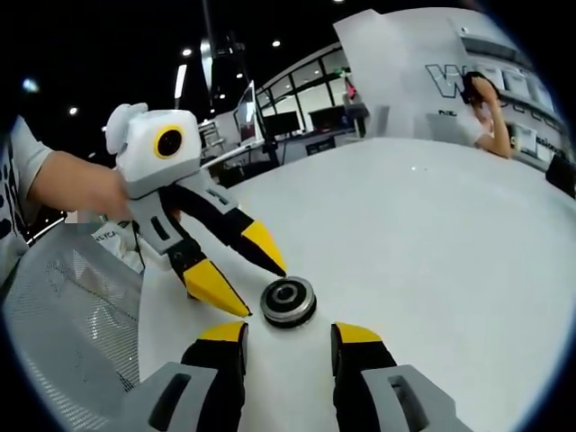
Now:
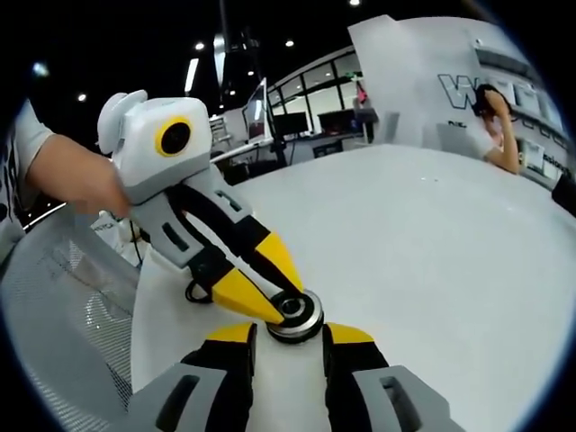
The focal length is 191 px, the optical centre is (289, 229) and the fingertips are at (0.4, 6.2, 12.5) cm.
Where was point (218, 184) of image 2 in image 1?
[208, 183]
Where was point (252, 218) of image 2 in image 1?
[238, 210]
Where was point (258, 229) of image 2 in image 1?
[243, 219]
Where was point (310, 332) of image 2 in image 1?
[303, 316]
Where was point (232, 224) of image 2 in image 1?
[221, 215]
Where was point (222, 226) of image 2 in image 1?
[212, 219]
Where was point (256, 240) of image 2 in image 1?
[241, 227]
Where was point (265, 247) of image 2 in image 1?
[251, 233]
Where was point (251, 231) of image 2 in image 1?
[237, 221]
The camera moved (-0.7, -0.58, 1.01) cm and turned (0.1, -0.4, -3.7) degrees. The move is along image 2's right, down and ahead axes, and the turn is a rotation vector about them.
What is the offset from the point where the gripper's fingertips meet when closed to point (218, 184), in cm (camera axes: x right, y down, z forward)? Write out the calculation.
Same point in image 1: (208, 183)
Lens distortion: small
Without the rotation = (208, 183) rotated by (-0.1, 0.4, 3.7) degrees = (213, 178)
Shift in y = 178 - 184 = -6 px, too small to triangulate
Depth by eye: about 14.6 cm
Right of the camera: about -5.9 cm
Down from the camera: about -3.7 cm
From the fingertips = (right, down, depth) - fingertips = (-5.9, -3.7, 14.6) - (0.4, 6.2, 12.5) = (-6.3, -9.9, 2.1) cm
Would the fingertips close on that exact spot? no
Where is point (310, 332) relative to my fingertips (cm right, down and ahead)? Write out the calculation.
Same point in image 1: (303, 316)
Lens distortion: too large to triangulate
Depth by eye: about 11.1 cm
Right of the camera: about 1.4 cm
Down from the camera: about 6.7 cm
From the fingertips = (right, down, depth) - fingertips = (1.4, 6.7, 11.1) - (0.4, 6.2, 12.5) = (1.0, 0.5, -1.4) cm
Would the fingertips close on that exact spot? yes
